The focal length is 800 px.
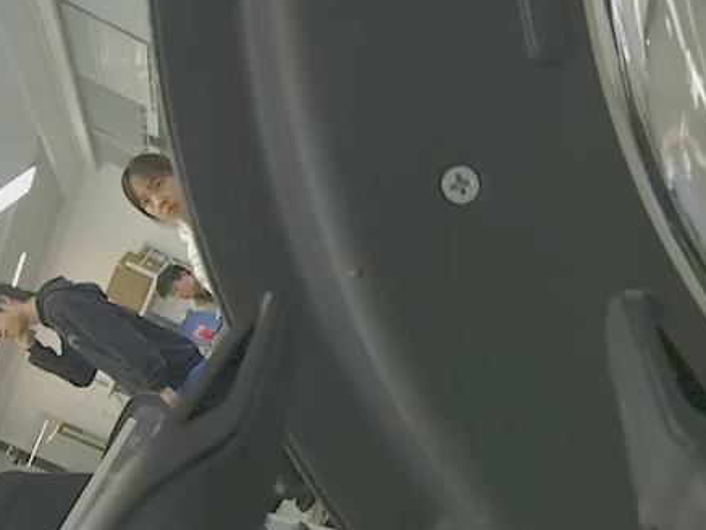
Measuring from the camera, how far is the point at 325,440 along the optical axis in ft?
0.55

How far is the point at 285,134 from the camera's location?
15.7 cm

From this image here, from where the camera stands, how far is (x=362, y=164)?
156 millimetres

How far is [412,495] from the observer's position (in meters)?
0.17

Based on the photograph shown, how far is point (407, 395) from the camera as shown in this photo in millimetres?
164

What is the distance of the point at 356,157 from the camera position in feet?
0.51

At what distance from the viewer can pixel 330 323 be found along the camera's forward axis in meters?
0.16

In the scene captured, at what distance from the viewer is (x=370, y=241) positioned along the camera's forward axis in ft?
0.52

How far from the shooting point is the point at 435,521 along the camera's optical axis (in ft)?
0.56

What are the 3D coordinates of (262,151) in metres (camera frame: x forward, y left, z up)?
(0.159, 0.018, 0.023)

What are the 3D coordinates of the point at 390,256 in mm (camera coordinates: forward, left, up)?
(160, -8, 2)

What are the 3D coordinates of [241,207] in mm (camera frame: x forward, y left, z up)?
(161, 22, 11)
